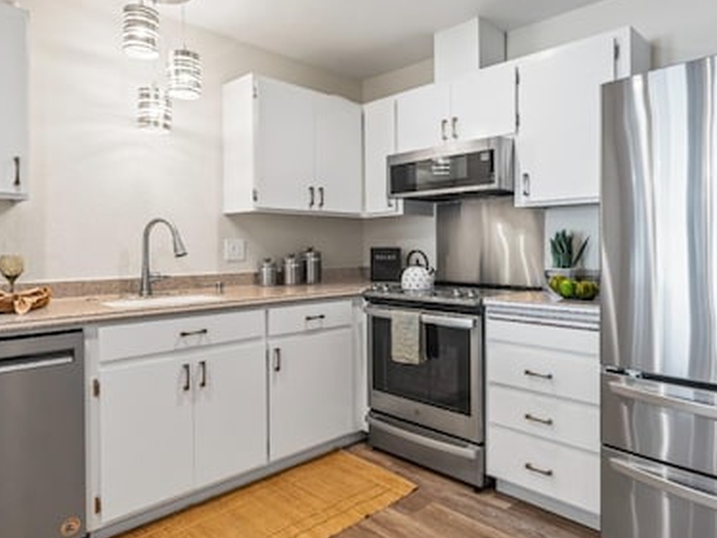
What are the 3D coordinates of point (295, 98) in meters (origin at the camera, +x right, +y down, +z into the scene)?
(-0.39, -1.06, 3.24)

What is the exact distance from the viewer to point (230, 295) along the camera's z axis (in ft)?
9.12

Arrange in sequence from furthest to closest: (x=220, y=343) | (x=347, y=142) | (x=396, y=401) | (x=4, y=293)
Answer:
(x=347, y=142), (x=396, y=401), (x=220, y=343), (x=4, y=293)

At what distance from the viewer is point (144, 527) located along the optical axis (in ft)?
7.36

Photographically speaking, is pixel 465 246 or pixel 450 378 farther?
pixel 465 246

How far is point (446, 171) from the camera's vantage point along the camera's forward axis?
2918 millimetres

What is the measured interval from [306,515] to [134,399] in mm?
897

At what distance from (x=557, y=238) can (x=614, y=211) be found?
2.73 feet

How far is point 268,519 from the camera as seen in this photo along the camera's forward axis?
7.53 feet

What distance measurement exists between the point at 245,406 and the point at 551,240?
1839 mm

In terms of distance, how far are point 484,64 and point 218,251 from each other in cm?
192

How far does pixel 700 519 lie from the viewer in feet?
5.62

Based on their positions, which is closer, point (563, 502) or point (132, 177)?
point (563, 502)

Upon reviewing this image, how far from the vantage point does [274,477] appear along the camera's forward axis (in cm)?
269

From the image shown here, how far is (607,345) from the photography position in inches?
77.4

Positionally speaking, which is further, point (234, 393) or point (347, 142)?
point (347, 142)

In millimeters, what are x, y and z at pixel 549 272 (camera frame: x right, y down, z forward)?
(1048, 21, 2823)

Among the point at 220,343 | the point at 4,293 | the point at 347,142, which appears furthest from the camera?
the point at 347,142

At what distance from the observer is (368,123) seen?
11.6 feet

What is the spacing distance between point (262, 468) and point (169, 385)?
719 mm

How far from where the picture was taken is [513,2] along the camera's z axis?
275 centimetres

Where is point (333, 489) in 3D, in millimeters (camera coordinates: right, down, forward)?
(-117, 1071, 2562)

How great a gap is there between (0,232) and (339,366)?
5.78ft
